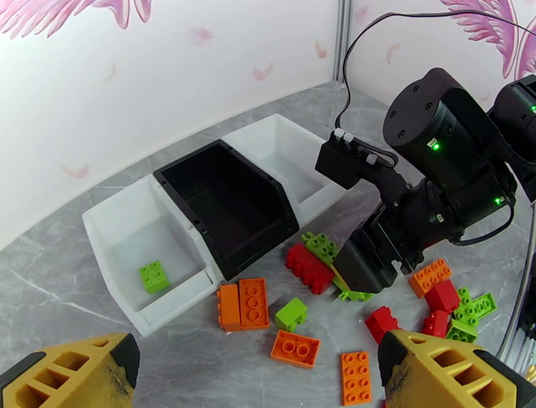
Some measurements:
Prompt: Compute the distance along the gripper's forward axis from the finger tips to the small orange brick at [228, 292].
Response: 17.8 cm or so.

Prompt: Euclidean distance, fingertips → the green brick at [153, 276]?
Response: Something like 28.3 cm.

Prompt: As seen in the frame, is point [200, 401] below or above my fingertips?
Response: Point [200, 401] appears below the fingertips in the frame.

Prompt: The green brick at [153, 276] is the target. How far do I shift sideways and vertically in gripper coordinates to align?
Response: The alignment correction needed for the green brick at [153, 276] in the gripper's own frame is 13.7 cm left and 14.2 cm down.

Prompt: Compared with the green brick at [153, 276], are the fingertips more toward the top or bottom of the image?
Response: The fingertips are nearer the bottom of the image than the green brick at [153, 276].

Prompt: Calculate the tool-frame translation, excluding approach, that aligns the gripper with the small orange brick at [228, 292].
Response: Move the gripper 3.8 cm left and 14.0 cm down.

